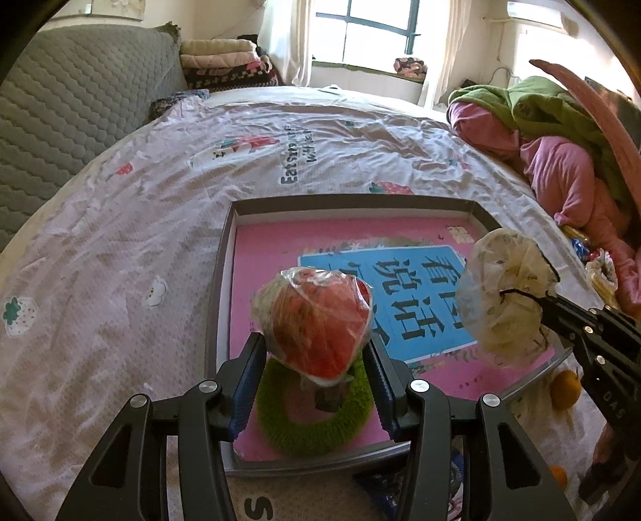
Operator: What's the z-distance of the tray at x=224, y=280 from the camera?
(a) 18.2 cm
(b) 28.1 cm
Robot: (a)
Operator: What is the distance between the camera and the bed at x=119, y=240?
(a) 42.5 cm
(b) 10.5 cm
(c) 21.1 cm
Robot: (c)
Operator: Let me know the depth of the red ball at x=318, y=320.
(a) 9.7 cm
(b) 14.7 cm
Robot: (a)
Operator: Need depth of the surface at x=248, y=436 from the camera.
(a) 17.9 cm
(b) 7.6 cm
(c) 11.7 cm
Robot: (c)
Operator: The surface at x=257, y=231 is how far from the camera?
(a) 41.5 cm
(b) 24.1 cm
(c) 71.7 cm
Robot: (b)
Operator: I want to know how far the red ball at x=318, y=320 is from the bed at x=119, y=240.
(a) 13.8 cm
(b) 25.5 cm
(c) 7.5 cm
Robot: (b)
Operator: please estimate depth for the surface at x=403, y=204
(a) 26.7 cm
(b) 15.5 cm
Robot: (a)
